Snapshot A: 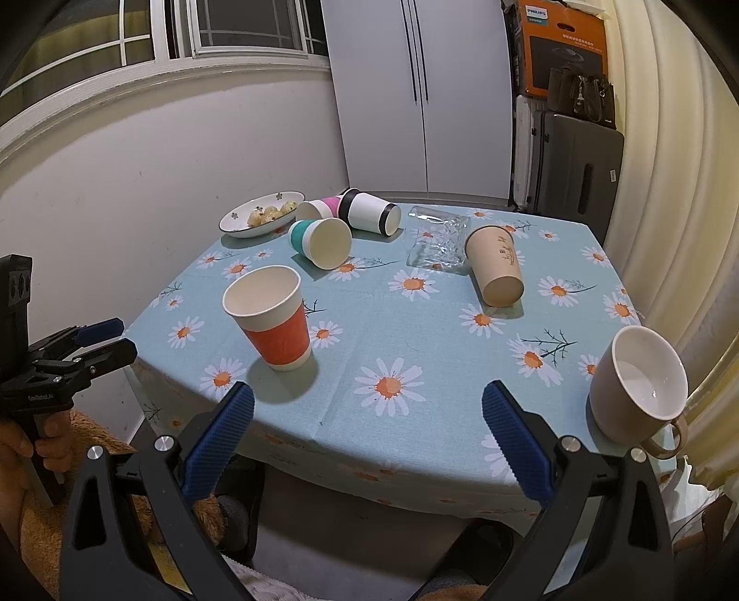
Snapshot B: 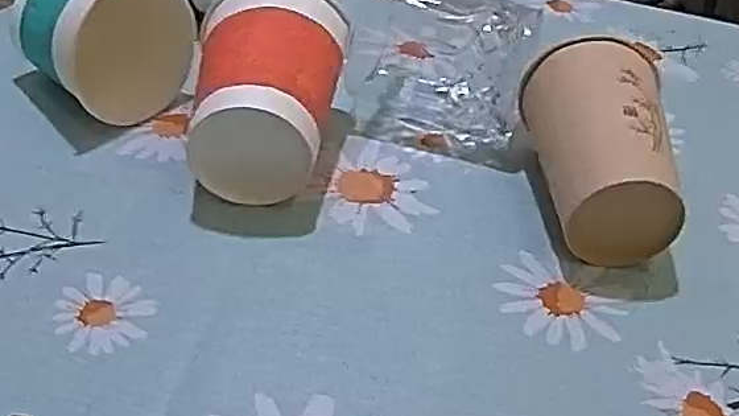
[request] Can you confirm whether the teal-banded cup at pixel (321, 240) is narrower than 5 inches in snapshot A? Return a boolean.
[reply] true
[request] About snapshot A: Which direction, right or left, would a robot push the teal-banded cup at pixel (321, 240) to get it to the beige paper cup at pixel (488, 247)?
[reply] right
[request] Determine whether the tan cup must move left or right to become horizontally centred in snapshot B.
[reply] left
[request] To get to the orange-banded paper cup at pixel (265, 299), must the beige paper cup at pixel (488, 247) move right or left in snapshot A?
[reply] left
